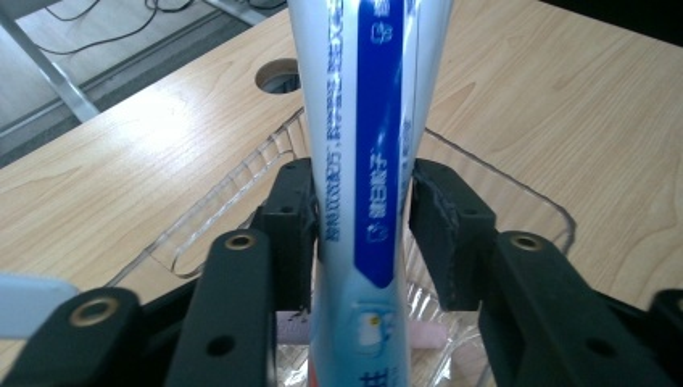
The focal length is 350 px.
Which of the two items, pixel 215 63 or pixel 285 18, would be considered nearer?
pixel 215 63

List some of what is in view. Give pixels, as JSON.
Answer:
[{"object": "clear plastic tray", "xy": [500, 173]}]

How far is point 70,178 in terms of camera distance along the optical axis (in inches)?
10.14

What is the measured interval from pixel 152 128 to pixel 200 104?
0.141 feet

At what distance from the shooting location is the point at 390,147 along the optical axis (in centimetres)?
8.3

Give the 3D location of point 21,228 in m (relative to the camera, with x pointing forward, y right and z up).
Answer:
(0.235, -0.217, -0.023)

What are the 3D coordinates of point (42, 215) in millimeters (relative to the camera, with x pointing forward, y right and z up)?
(241, -208, -15)

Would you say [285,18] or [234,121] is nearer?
[234,121]

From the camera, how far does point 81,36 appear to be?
1440 mm

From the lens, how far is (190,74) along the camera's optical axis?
1.042 feet

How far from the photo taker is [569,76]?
0.942 ft

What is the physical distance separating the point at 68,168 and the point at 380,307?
28.2 centimetres

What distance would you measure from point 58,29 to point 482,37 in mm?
1842

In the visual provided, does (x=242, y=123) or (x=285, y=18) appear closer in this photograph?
(x=242, y=123)

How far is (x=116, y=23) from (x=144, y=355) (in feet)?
6.09

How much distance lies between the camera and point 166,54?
1.34 m

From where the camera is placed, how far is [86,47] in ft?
4.58

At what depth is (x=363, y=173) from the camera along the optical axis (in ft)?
0.28
